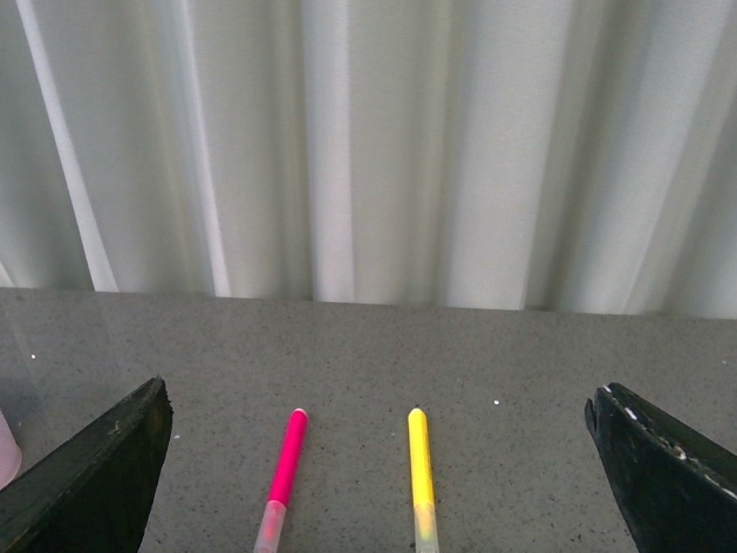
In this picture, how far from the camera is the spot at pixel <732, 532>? 71mm
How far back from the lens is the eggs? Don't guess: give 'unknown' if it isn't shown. unknown
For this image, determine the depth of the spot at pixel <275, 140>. 587mm
